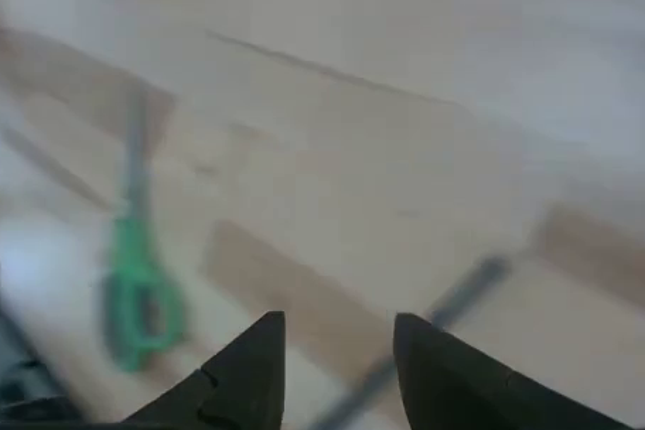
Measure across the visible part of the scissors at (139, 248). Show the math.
Real size ≈ 17.9 cm
Endpoints: (131, 97), (146, 356)
Apparent size = √((146 - 131)² + (356 - 97)²) = 259 px
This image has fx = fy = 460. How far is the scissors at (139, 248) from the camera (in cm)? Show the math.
Distance = focal length × real size / apparent size = 460 × 17.9 / 259 = 31.8 cm
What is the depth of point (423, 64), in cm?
20.6
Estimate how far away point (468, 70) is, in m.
0.194
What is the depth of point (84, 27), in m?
0.364
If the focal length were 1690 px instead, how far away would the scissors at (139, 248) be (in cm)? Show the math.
Distance = focal length × real size / apparent size = 1690 × 17.9 / 259 = 116.8 cm
